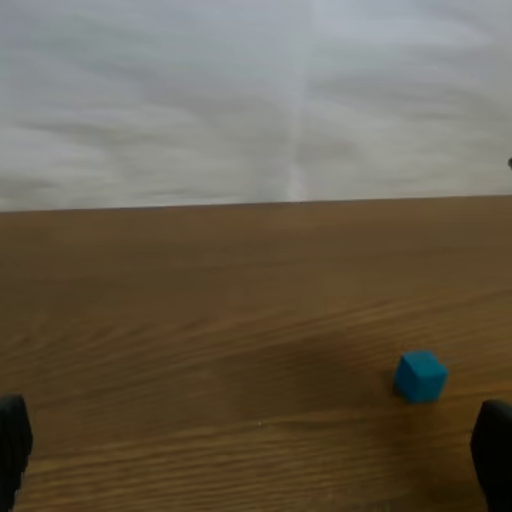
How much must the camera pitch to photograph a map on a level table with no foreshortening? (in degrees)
61°
